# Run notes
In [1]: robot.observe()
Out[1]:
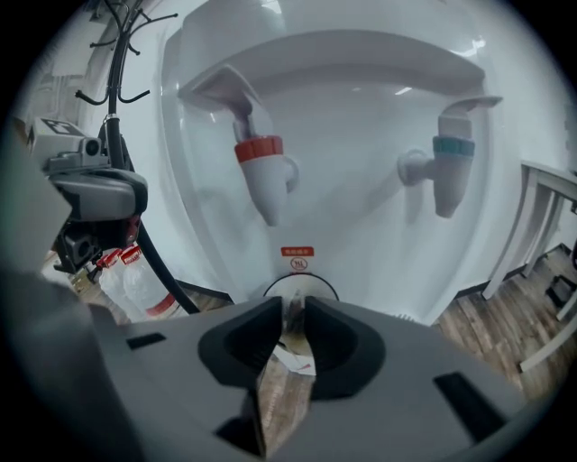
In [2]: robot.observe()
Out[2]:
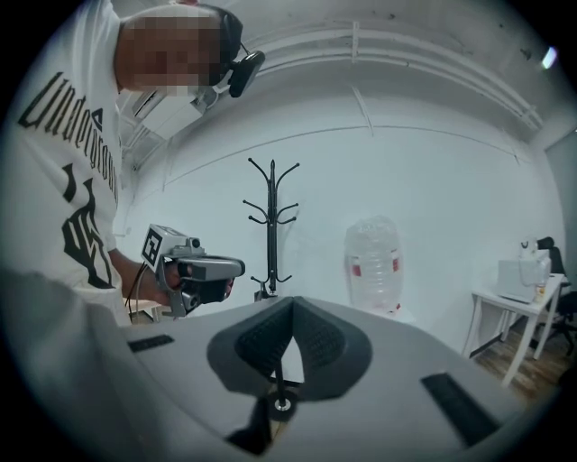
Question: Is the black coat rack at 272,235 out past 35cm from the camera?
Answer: yes

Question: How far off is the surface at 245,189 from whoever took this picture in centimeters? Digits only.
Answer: 108.0

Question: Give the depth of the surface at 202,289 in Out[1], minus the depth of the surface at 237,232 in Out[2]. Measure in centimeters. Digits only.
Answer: -30.8

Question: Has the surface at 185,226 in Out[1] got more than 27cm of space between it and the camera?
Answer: yes

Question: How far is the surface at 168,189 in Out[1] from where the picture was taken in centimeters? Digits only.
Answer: 47.5

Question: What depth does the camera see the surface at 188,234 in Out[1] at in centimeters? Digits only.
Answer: 55.5

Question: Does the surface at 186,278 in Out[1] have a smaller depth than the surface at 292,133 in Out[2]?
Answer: yes

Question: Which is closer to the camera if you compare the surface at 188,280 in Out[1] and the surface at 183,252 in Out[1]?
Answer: surface at 183,252 in Out[1]

